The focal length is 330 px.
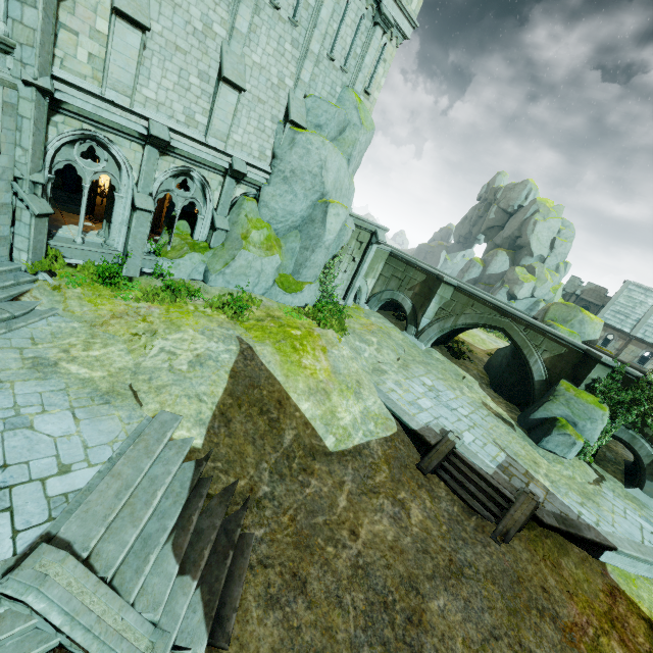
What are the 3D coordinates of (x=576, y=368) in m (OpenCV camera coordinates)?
(13.19, 2.23, 17.19)

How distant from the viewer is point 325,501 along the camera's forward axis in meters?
9.29

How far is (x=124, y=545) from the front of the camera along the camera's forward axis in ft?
18.6

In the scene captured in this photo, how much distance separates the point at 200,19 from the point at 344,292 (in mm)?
15741

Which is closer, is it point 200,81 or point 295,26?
point 200,81

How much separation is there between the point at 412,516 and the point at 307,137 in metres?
15.2

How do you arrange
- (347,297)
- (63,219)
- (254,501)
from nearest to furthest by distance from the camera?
(254,501)
(63,219)
(347,297)

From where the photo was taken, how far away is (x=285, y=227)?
1599cm

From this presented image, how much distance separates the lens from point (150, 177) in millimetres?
12133

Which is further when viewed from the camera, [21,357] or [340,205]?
[340,205]

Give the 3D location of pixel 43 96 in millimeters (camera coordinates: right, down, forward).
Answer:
(-8001, -6502, 9227)

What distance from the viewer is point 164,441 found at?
7.68 meters

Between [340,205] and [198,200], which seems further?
[340,205]

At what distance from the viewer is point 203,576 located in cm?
631

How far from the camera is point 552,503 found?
12.1 meters

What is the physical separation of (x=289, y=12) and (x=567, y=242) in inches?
1898

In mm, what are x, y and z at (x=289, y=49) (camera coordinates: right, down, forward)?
(-1533, -11401, 13438)

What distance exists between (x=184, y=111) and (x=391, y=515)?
15.4 m

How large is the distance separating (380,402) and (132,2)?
1547 cm

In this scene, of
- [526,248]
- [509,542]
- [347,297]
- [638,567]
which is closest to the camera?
[509,542]

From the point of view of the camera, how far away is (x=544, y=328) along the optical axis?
59.6 ft

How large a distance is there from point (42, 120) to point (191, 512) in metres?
11.6

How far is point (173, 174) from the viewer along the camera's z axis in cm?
1304
